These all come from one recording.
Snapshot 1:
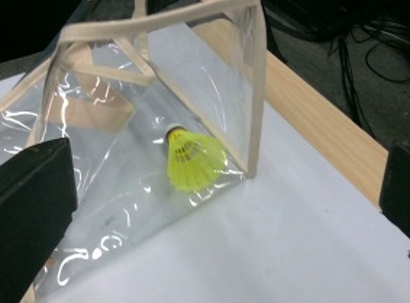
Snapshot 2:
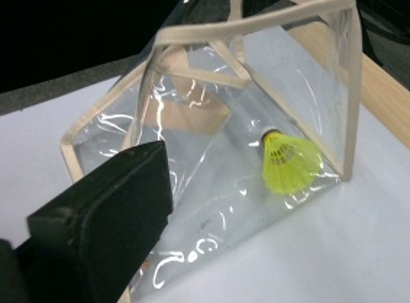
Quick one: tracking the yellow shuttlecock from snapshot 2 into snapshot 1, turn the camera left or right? left
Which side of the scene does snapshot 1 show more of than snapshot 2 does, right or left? right
